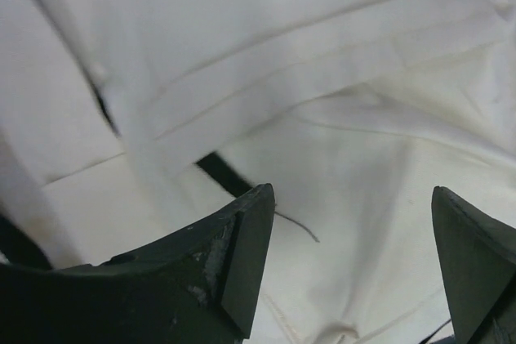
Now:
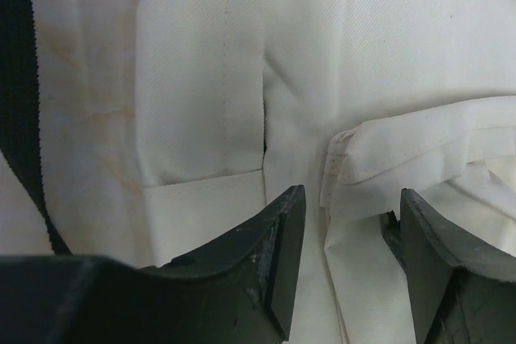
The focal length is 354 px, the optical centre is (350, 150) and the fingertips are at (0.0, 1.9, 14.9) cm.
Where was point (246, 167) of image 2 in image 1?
[105, 155]
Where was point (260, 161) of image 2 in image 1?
[119, 145]
